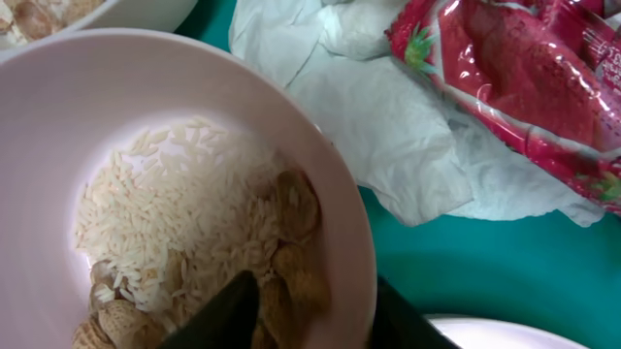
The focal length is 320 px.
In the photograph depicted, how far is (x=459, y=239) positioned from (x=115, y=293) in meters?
0.130

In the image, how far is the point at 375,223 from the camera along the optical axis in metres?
0.123

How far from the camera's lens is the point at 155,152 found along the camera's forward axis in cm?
11.3

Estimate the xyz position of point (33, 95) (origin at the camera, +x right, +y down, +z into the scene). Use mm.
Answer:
(-74, -21, 83)

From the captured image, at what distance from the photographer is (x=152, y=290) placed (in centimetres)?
11.1

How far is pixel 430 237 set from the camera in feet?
0.405

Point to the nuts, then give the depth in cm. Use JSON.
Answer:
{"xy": [292, 207], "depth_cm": 10.4}

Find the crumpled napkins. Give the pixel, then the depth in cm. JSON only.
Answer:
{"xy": [388, 145], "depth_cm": 10.8}

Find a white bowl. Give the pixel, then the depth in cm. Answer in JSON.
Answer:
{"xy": [195, 108], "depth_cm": 10.3}

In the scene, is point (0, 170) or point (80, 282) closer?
point (0, 170)

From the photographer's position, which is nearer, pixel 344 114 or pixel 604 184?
pixel 604 184

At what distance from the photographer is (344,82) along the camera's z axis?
10.8 centimetres

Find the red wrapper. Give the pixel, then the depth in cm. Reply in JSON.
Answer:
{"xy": [524, 68], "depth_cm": 7.5}

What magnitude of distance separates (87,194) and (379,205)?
0.355ft

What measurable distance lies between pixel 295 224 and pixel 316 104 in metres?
0.042

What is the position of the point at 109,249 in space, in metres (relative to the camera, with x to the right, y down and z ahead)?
(-0.074, 0.027, 0.114)

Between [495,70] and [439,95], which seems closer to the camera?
[495,70]

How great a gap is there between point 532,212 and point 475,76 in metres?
0.063

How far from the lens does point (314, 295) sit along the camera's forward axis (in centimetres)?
10.0

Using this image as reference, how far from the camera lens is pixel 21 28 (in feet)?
0.350

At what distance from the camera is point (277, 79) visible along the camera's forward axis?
109 millimetres
